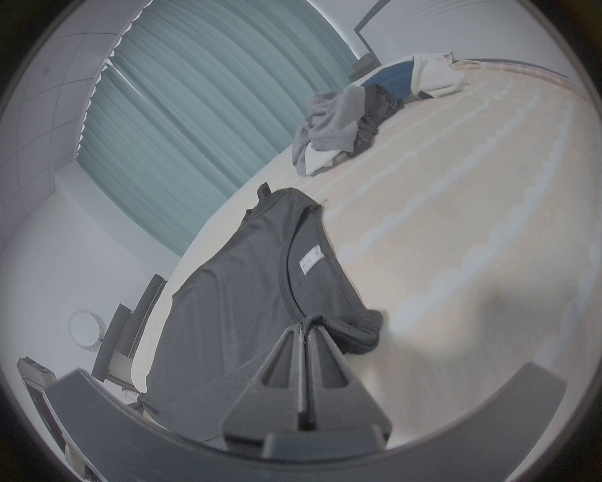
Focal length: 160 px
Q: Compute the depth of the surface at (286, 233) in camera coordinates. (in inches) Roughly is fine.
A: around 10 inches
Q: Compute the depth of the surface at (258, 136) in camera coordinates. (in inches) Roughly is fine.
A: around 52 inches
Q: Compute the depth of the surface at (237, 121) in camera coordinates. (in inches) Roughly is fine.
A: around 48 inches
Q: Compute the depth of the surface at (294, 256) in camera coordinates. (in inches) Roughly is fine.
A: around 8 inches
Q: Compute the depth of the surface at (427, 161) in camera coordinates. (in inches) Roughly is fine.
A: around 6 inches
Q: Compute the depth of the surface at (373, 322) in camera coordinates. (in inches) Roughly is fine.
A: around 4 inches
